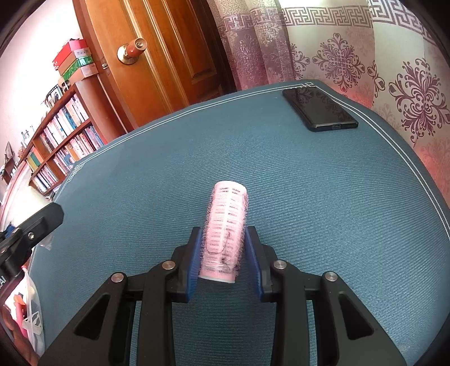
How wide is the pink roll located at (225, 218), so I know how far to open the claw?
Approx. 2.7 centimetres.
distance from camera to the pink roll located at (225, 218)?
Approx. 11.2 centimetres.
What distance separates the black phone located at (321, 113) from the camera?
Approx. 19.6 centimetres.
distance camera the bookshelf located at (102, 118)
Approx. 82.6 centimetres.
